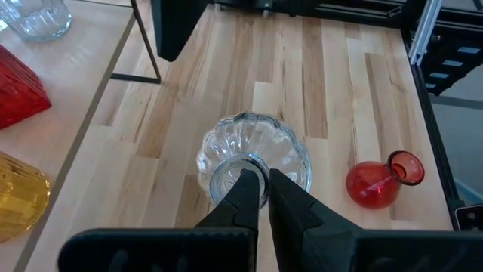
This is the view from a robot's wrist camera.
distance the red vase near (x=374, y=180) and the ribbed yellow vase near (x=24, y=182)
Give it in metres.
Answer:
0.367
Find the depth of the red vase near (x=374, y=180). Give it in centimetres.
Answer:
32.4
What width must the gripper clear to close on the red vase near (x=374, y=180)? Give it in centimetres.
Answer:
5.9
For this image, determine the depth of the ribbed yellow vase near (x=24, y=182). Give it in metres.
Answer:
0.178
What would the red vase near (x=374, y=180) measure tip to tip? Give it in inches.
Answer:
4.0
